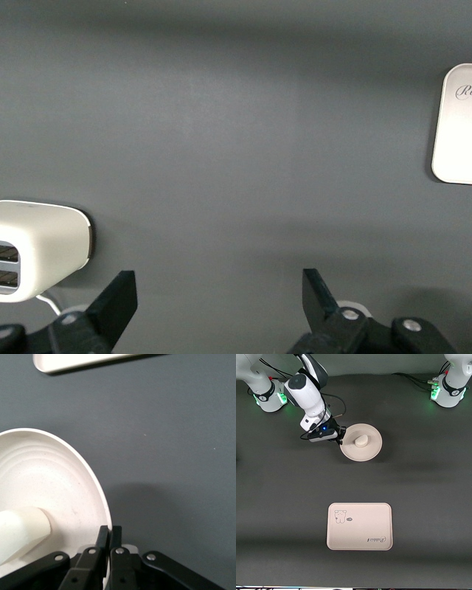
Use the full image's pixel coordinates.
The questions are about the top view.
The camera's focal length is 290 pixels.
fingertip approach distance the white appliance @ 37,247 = 281mm
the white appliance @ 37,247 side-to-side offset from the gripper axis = left 310mm
